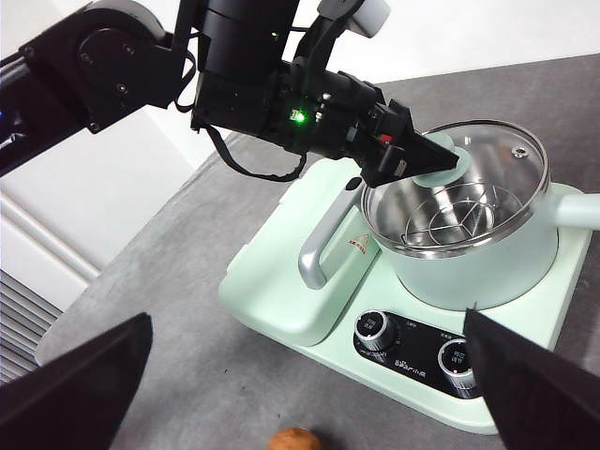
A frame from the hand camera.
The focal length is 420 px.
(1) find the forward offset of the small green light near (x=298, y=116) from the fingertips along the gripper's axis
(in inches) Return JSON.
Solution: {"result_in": 8.1}
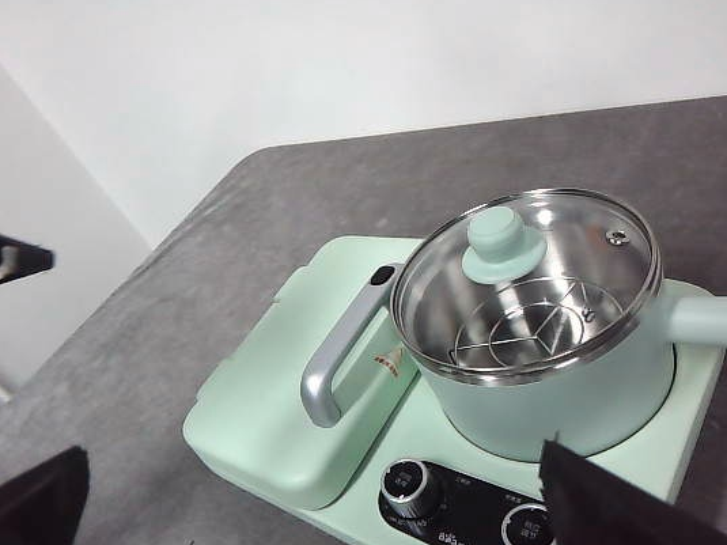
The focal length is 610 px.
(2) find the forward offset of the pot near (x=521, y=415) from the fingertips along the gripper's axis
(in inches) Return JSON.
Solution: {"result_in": 7.9}
